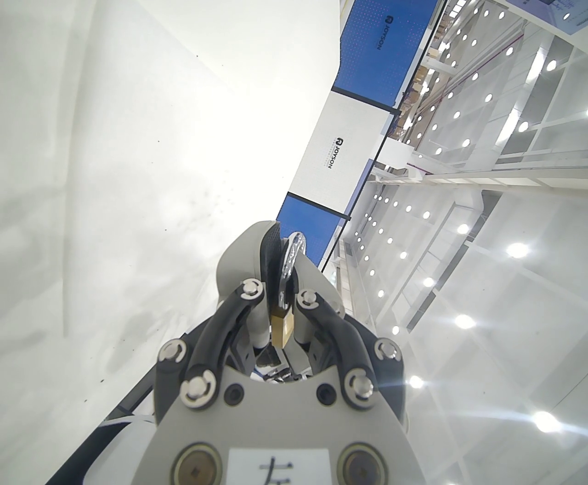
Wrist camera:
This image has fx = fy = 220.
Comparing how far pixel column 488, row 338 and pixel column 452, row 234 are from the camera, the nearer is pixel column 488, row 338.
In the real scene, pixel column 488, row 338 and pixel column 471, row 69 are separated by 35 ft, point to point.
From where the picture was taken, pixel column 104, row 462 is about 1 ft away.
Of pixel column 522, row 296 and pixel column 436, row 164, the lower depth value goes to pixel column 522, row 296.
Pixel column 471, row 69 lies at roughly 28 ft from the camera.
The estimated distance from pixel column 436, row 164 to pixel column 77, row 118 is 39 ft.
